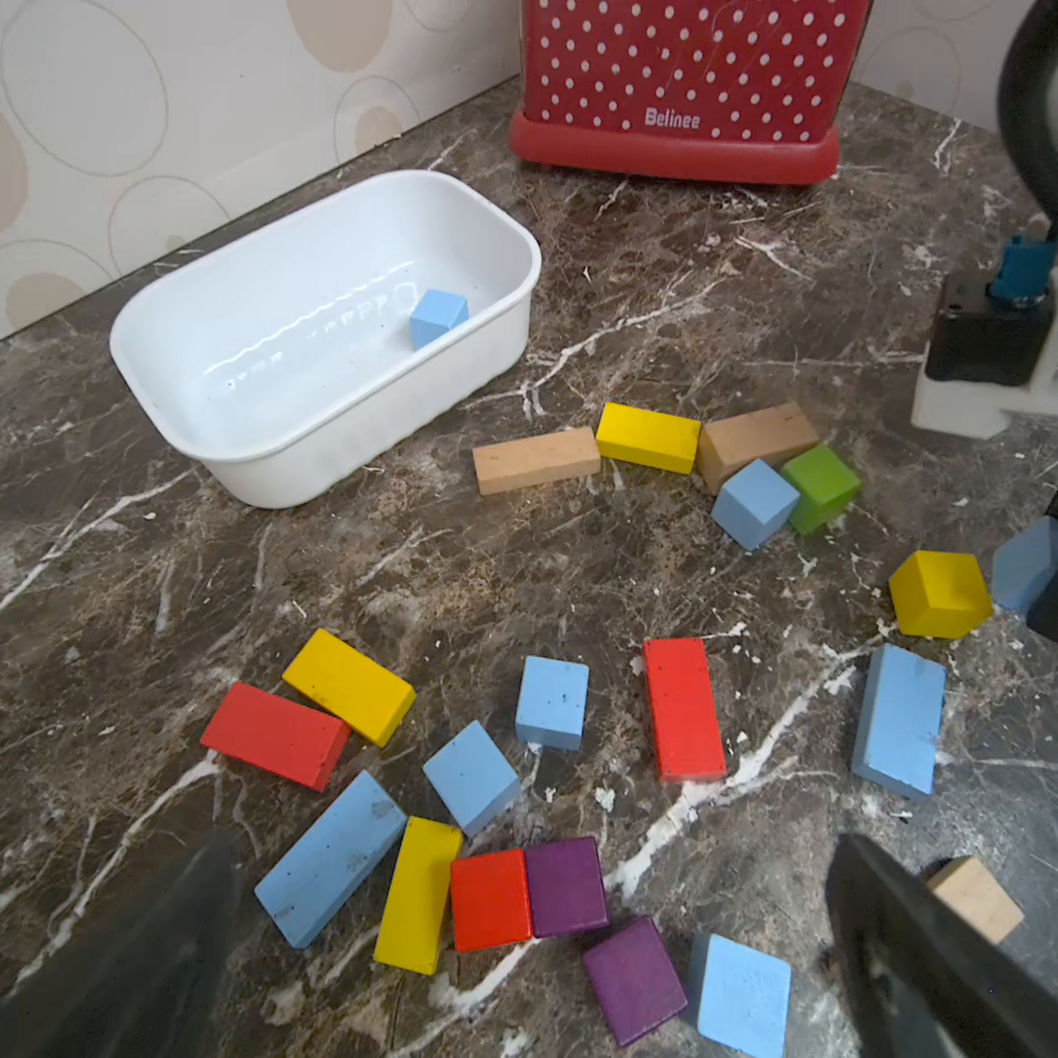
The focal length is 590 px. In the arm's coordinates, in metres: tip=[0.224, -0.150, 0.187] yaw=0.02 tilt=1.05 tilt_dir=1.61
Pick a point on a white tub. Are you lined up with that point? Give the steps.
White tub: at (278, 376)
Going straight down, the gripper lands at: (550, 906)
Error right in the picture ≈ -0.182 m
Error up in the picture ≈ 0.297 m
Picture right, in the arm's axes = (cos(yaw), sin(yaw)) = (cos(0.02), sin(0.02)) = (1.000, 0.020)
Picture up, in the arm's axes = (-sin(yaw), cos(yaw)) = (-0.020, 1.000)
Move = error right × picture right + error up × picture up = -0.182 × (1.000, 0.020) + 0.297 × (-0.020, 1.000) = (-0.188, 0.293) m
New position = tip + move = (0.224, -0.150) + (-0.188, 0.293) = (0.036, 0.143) m
Distance to move = √((-0.188)² + 0.293²) = 0.348 m
Lined up (within 0.02 m)? 0.348 ≥ 0.02, so no
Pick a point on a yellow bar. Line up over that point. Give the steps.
Yellow bar: at (407, 945)
Going straight down, the gripper lands at: (550, 906)
Error right in the picture ≈ -0.057 m
Error up in the picture ≈ -0.012 m
Picture right, in the arm's axes = (cos(yaw), sin(yaw)) = (cos(0.02), sin(0.02)) = (1.000, 0.020)
Picture up, in the arm's axes = (-sin(yaw), cos(yaw)) = (-0.020, 1.000)
Move = error right × picture right + error up × picture up = -0.057 × (1.000, 0.020) + (-0.012) × (-0.020, 1.000) = (-0.057, -0.013) m
New position = tip + move = (0.224, -0.150) + (-0.057, -0.013) = (0.167, -0.163) m
Distance to move = √((-0.057)² + (-0.013)²) = 0.058 m
Lined up to begin with (within 0.02 m)? 0.058 ≥ 0.02, so no
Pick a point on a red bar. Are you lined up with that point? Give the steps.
Red bar: at (677, 670)
Going straight down, the gripper lands at: (550, 906)
Error right in the picture ≈ 0.063 m
Error up in the picture ≈ 0.092 m
Picture right, in the arm's axes = (cos(yaw), sin(yaw)) = (cos(0.02), sin(0.02)) = (1.000, 0.020)
Picture up, in the arm's axes = (-sin(yaw), cos(yaw)) = (-0.020, 1.000)
Move = error right × picture right + error up × picture up = 0.063 × (1.000, 0.020) + 0.092 × (-0.020, 1.000) = (0.061, 0.093) m
New position = tip + move = (0.224, -0.150) + (0.061, 0.093) = (0.285, -0.057) m
Distance to move = √(0.061² + 0.093²) = 0.111 m
Lined up (within 0.02 m)? 0.111 ≥ 0.02, so no
